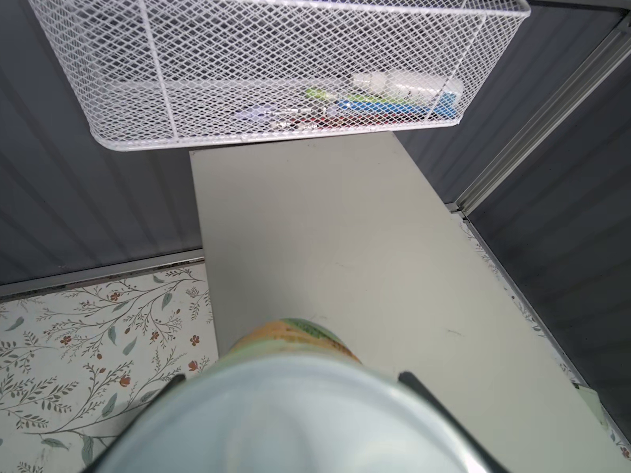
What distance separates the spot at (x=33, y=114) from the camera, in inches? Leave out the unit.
10.8

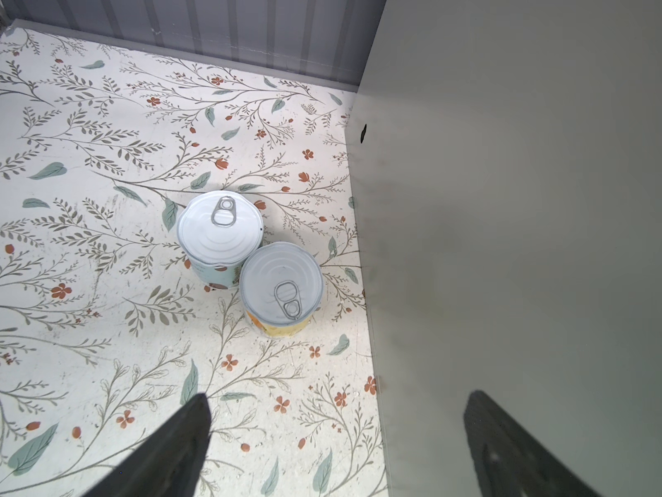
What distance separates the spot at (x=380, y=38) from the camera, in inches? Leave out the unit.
12.0

